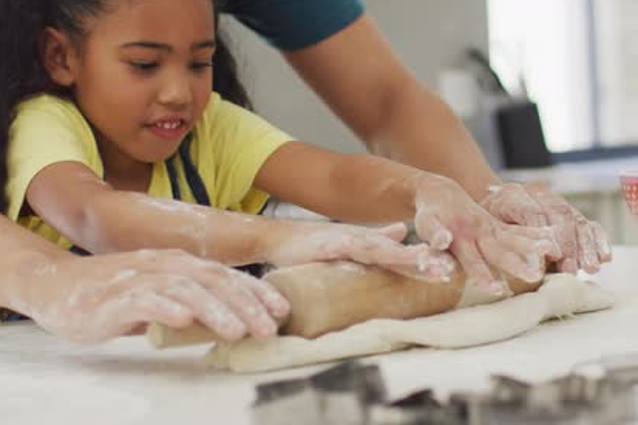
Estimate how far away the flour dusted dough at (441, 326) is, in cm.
72.4
